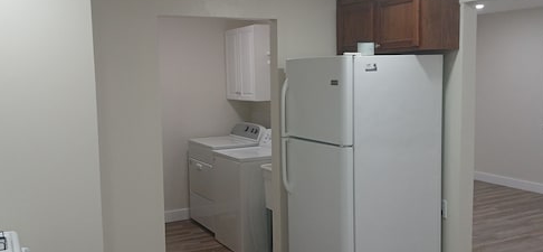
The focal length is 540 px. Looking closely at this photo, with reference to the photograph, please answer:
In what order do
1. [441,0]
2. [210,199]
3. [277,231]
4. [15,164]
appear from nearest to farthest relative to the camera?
[15,164] → [441,0] → [277,231] → [210,199]

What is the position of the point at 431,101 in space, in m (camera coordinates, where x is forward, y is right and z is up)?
(3.43, 1.01, 0.15)

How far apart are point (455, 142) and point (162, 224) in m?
1.99

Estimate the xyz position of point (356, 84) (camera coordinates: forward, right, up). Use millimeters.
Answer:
(3183, 498, 241)

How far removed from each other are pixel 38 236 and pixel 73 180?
32 cm

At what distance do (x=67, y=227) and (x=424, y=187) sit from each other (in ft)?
7.03

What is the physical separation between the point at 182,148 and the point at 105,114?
2559mm

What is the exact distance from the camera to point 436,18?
10.8 feet

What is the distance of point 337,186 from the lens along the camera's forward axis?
130 inches

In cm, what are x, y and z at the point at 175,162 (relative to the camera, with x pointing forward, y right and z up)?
(586, -103, -40)

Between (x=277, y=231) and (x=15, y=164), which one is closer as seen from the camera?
(x=15, y=164)

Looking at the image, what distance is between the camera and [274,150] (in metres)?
4.09

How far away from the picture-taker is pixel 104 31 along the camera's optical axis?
330 cm

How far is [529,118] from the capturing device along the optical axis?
701cm

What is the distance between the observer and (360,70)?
125 inches

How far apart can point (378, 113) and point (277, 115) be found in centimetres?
96

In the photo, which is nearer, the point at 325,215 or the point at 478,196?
the point at 325,215

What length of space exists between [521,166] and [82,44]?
6201mm

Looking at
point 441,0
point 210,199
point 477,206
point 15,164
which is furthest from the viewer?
point 477,206

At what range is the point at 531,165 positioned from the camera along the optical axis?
23.1ft

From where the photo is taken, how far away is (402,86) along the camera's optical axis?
3.31 meters

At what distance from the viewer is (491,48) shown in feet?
24.3

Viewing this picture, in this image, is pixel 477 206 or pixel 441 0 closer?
pixel 441 0
